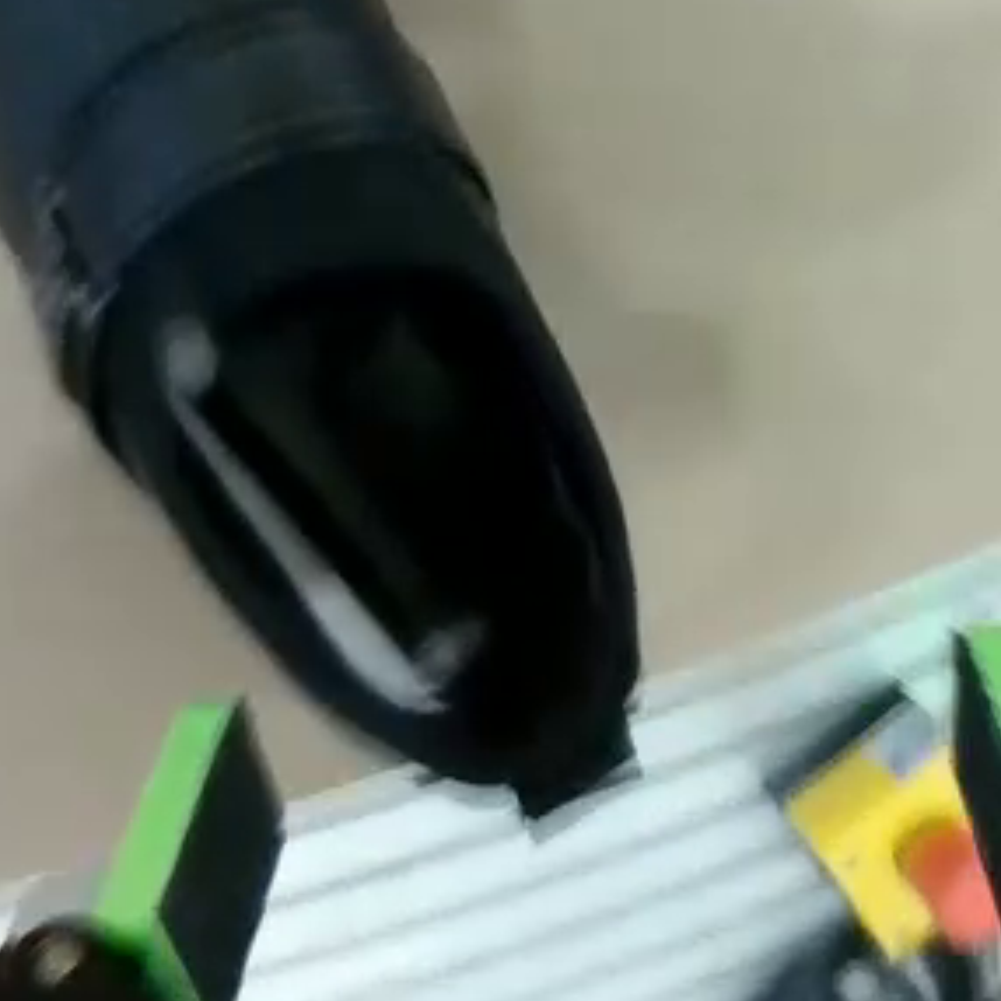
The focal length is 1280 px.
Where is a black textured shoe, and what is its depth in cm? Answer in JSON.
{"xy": [236, 190], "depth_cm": 17.5}
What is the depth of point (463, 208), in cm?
19.0
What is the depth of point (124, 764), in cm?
28.0
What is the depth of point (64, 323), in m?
0.18
